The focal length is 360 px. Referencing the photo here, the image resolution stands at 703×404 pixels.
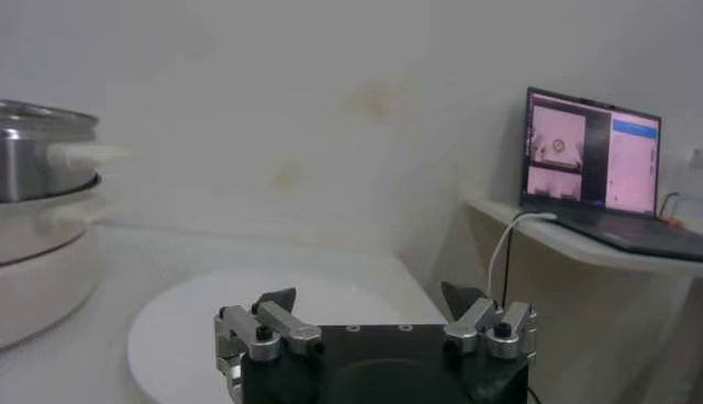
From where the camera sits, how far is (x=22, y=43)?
0.621 metres

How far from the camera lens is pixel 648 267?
0.500m

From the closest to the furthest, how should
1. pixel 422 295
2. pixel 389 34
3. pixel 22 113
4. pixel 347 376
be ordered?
pixel 347 376 < pixel 22 113 < pixel 422 295 < pixel 389 34

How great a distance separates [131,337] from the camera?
0.350m

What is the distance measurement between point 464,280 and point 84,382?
75.1 centimetres

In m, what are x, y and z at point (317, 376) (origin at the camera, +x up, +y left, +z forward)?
(-0.062, 0.013, 0.133)

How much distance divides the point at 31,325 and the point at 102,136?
41.8 cm

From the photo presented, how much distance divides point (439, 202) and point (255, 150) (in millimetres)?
412

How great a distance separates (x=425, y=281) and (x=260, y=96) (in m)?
0.547

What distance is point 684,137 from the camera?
90.1 cm

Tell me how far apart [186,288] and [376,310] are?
25.3cm

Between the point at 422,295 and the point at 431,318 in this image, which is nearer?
the point at 431,318

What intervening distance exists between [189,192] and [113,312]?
1.049ft

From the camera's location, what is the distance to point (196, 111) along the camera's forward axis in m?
0.688

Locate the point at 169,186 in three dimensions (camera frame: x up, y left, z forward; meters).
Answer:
(0.044, 0.359, 0.700)

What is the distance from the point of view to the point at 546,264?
87.1cm

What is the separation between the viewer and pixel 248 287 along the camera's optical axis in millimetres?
517

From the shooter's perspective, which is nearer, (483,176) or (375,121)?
(375,121)

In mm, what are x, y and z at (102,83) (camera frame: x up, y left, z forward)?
(228, 461, 656)

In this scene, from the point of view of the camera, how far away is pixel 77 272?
0.405m

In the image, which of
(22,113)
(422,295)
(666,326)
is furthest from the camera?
(666,326)

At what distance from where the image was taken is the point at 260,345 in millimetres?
141
